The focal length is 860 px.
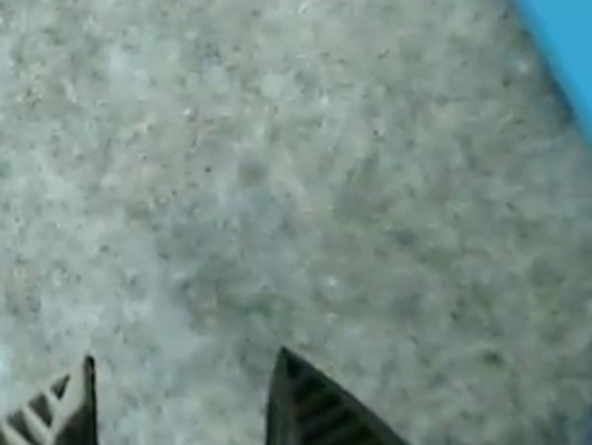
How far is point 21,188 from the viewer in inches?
5.59

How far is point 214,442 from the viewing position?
0.458 feet

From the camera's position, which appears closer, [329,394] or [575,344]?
[329,394]

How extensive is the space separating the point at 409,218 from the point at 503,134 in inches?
0.77

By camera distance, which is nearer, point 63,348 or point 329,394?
point 329,394

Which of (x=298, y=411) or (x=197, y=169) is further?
(x=197, y=169)

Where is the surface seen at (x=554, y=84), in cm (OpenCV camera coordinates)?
(4.0, -2.1, 14.2)

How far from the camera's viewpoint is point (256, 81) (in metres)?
0.143

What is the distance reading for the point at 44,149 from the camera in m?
0.142

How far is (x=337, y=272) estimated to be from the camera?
0.463 ft

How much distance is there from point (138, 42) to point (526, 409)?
86mm

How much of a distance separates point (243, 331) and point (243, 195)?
22 mm

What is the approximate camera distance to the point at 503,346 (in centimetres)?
14.0

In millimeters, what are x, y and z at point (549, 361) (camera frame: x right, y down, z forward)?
(39, 22, 140)

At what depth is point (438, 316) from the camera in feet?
0.461

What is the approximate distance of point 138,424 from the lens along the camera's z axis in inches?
5.50

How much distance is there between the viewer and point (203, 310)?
0.462 ft

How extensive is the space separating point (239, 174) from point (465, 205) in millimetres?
36

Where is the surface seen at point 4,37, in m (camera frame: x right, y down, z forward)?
(-0.049, -0.031, 0.143)

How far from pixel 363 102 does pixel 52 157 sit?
0.171 ft
